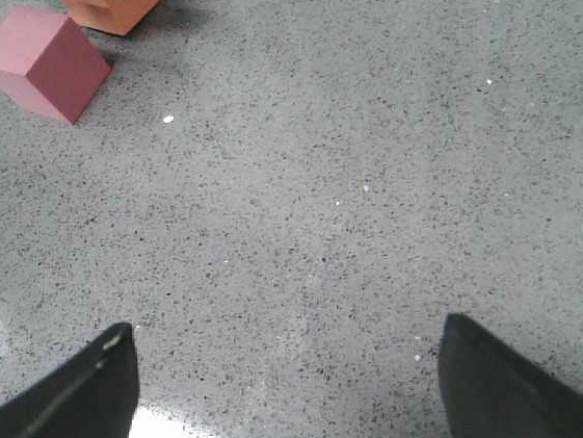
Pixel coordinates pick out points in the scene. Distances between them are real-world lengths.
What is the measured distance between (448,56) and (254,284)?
0.210 metres

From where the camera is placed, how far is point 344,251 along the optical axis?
0.318 m

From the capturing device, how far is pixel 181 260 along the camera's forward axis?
0.339m

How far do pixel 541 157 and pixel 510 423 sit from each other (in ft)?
0.882

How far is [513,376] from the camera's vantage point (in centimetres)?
8.7

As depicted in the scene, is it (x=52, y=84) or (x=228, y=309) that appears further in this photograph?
(x=52, y=84)

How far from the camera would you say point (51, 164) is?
40.0 cm

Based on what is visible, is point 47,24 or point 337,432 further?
point 47,24

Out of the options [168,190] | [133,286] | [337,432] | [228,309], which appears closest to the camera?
[337,432]

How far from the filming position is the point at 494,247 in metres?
0.299

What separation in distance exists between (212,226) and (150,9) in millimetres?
229

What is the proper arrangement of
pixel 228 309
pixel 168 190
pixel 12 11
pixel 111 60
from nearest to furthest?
pixel 228 309 → pixel 168 190 → pixel 12 11 → pixel 111 60

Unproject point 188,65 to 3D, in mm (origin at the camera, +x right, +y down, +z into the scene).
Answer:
(-84, -125, 416)

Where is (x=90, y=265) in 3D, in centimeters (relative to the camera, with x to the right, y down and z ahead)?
(-13.8, 3.2, 35.3)

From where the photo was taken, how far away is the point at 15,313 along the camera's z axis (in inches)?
13.75

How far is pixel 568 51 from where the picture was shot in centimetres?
34.5

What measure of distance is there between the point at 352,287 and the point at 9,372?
0.743 feet

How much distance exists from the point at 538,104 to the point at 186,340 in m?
0.268

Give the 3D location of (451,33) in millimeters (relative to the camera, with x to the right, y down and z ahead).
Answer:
(115, -133, 372)

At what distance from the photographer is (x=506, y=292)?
287 millimetres

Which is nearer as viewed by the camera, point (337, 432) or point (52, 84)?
point (337, 432)

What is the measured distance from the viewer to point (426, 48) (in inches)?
14.62

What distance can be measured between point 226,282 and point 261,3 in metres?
0.244
